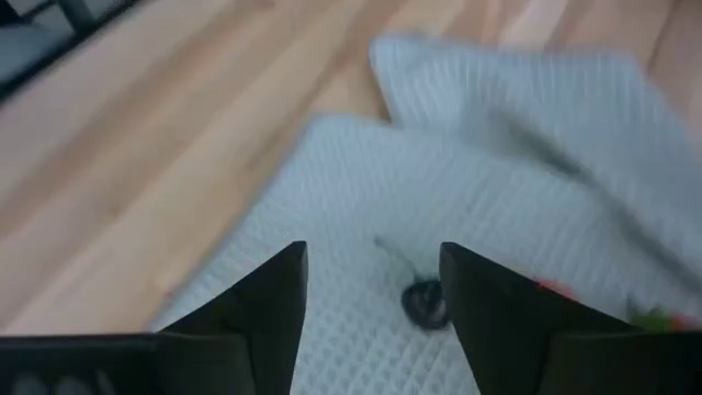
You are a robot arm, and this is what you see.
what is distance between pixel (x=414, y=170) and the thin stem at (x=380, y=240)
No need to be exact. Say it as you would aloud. Four centimetres
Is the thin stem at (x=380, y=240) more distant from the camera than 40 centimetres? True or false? False
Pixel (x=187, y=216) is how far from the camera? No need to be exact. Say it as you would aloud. Twenty-one centimetres
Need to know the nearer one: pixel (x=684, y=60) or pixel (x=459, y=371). Pixel (x=459, y=371)
